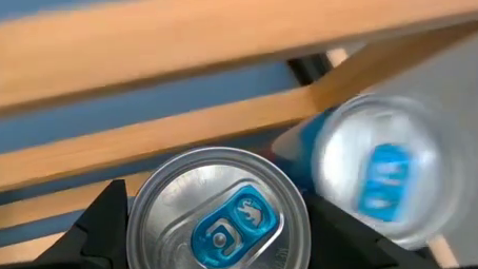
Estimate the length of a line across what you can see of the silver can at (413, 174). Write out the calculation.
True size: about 5.3 cm
Edges: (328, 121), (464, 207)
Size in pixels = sqrt((464 - 328)^2 + (207 - 121)^2) = 161 px
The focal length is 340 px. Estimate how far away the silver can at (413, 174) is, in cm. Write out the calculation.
Depth = focal length * true size / size in pixels = 340 * 5.3 / 161 = 11.2 cm
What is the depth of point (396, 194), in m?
0.109
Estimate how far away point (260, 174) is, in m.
0.099
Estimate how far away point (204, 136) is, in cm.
21.8
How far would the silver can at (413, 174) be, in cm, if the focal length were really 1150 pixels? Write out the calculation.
Depth = focal length * true size / size in pixels = 1150 * 5.3 / 161 = 37.9 cm
